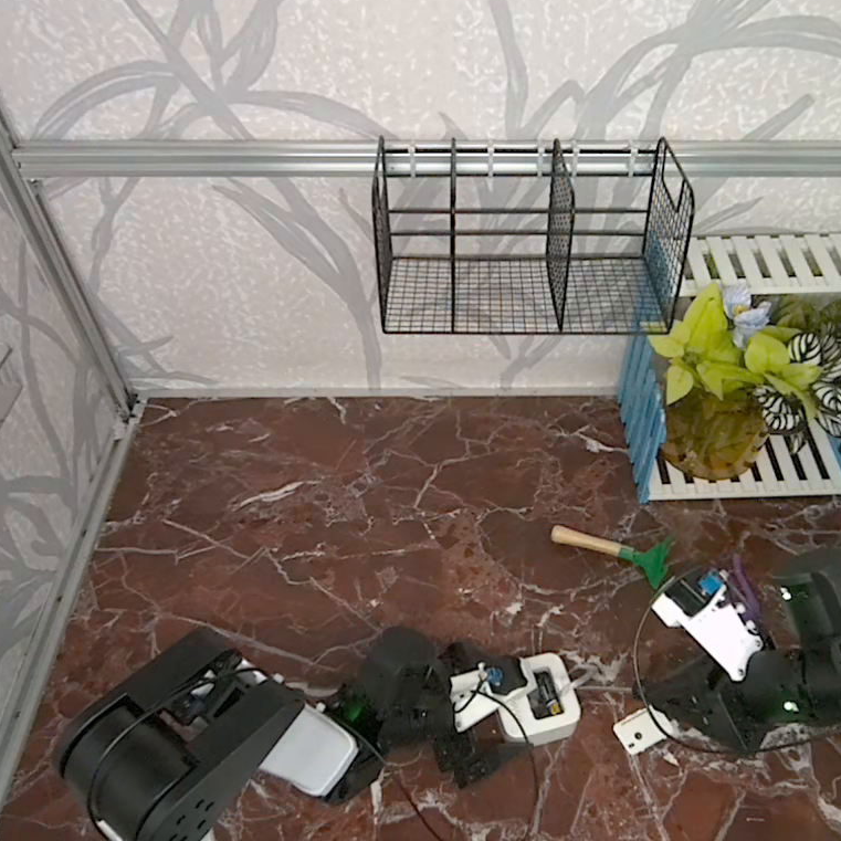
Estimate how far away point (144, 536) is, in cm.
107.3
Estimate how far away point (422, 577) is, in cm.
103.0
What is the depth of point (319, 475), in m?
1.139
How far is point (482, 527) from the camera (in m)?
1.076
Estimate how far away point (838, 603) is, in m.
0.564
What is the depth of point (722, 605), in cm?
65.7
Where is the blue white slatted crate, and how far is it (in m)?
(830, 460), 1.129 m
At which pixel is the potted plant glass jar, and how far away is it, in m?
(744, 374), 0.921 m
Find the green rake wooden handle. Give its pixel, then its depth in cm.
(654, 558), 104.2 cm
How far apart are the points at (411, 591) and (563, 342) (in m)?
0.448
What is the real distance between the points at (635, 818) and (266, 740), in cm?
48.6
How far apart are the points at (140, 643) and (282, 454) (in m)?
0.321
